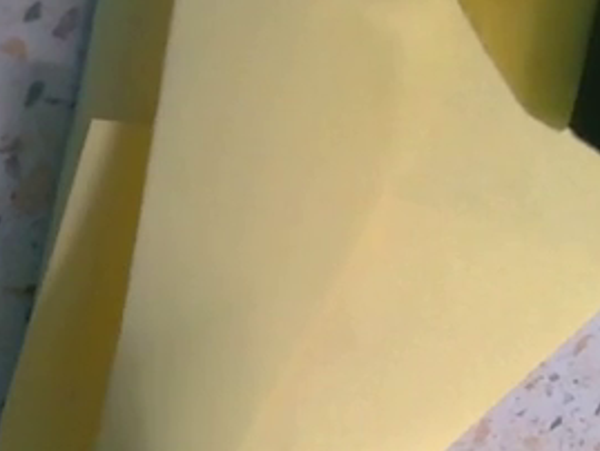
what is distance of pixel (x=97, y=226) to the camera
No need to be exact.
3 in from the camera.

